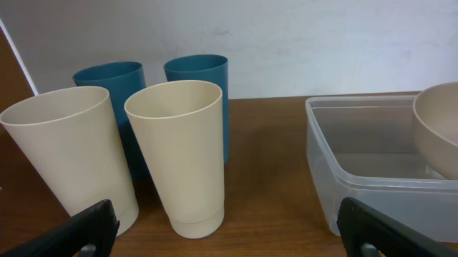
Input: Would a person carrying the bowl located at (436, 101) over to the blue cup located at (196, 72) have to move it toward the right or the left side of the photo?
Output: Left
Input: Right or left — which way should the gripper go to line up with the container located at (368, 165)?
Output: Right
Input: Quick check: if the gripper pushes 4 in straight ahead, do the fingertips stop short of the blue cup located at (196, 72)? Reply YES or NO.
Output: YES
